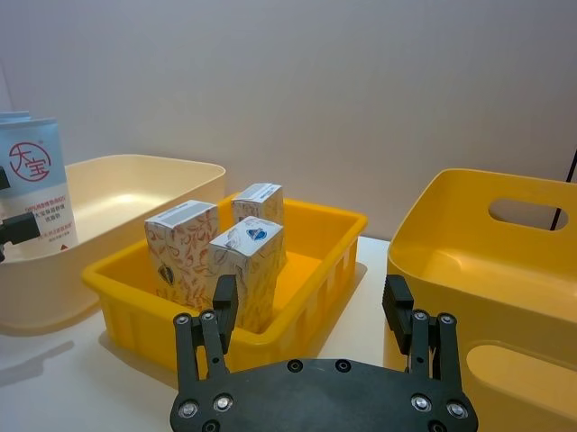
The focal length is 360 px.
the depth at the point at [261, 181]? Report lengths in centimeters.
around 57 cm
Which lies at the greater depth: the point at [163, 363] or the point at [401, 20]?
the point at [401, 20]
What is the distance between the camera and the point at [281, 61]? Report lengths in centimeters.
around 48 cm
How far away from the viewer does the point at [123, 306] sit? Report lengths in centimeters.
around 26 cm
